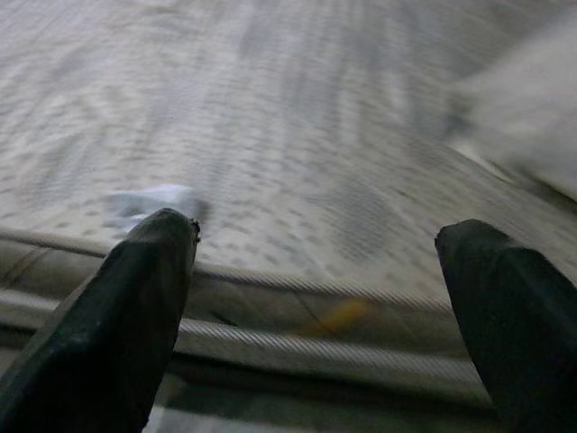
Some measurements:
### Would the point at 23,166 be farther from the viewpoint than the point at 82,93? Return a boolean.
False

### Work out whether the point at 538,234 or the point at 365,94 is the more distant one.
point at 365,94

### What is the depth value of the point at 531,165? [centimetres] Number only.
36.9

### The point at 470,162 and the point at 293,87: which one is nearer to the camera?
point at 470,162

